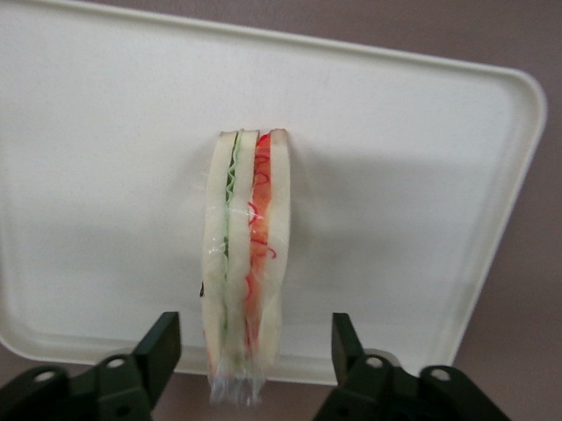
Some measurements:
Input: Estimate the camera's range to the spot at (133,138). Use centimeters. Answer in JSON.
Output: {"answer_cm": 22.9}
Input: Which of the sandwich seen at (244,262) and the spot at (43,125) is at the greater distance from the camera? Answer in JSON.
Output: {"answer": "spot at (43,125)"}
Input: Which is more close to camera, the spot at (225,307) or the spot at (24,367)? Answer in JSON.
Output: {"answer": "spot at (225,307)"}
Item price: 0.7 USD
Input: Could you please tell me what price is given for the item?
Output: The price given for the item is 0.7 USD.
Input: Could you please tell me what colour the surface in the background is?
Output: The background surface is a dull, purplish brown.
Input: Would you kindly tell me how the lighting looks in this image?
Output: Dim and soft, with faint shadows.
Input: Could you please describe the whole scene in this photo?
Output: A clear-wrapped sandwich with white, green and red-orange layers lies on a pale, round-cornered tray. The tray rests on a plain brownish surface. Two black gripper fingers reach in from the bottom edge of the photo.
Input: How far is the spot at (104,297) from where the picture was taken? Use centimeters. Answer in JSON.
Output: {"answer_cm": 27.1}
